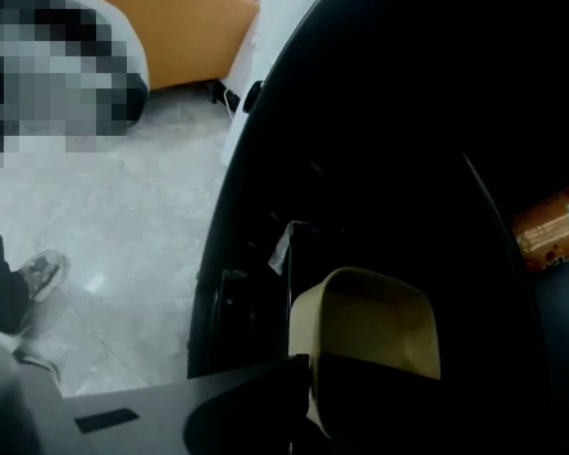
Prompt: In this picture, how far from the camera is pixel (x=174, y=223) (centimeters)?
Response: Around 59.7 cm

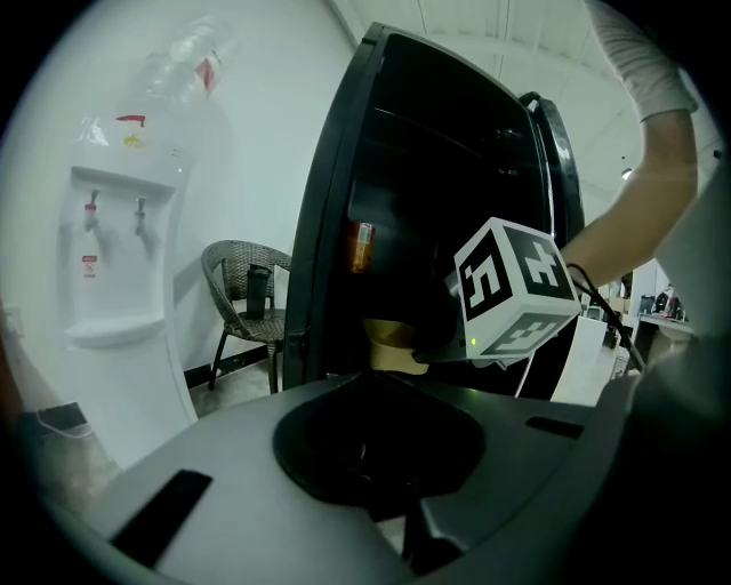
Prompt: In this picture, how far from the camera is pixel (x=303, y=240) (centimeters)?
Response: Around 13.3 cm

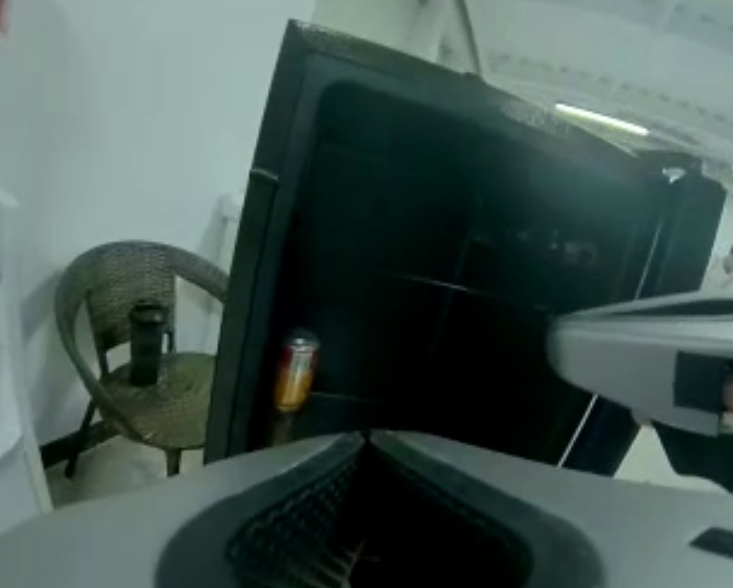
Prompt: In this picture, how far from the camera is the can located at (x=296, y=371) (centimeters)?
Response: Around 52.6 cm

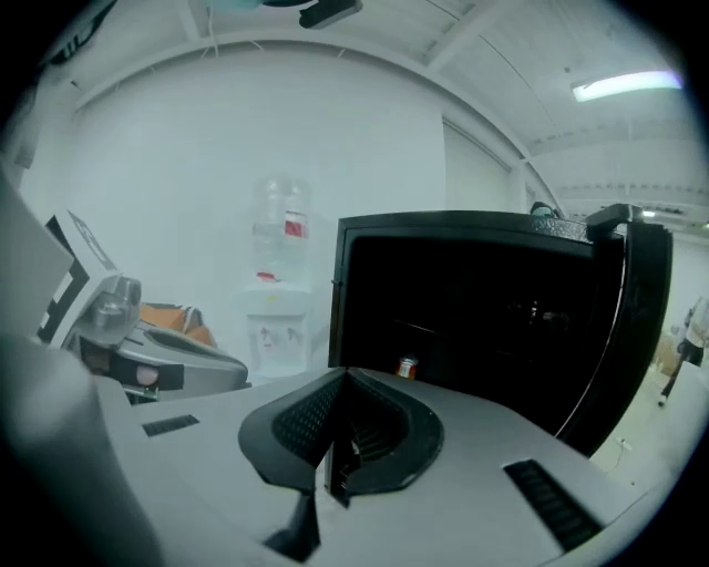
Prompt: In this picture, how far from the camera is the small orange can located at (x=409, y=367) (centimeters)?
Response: Around 43.2 cm

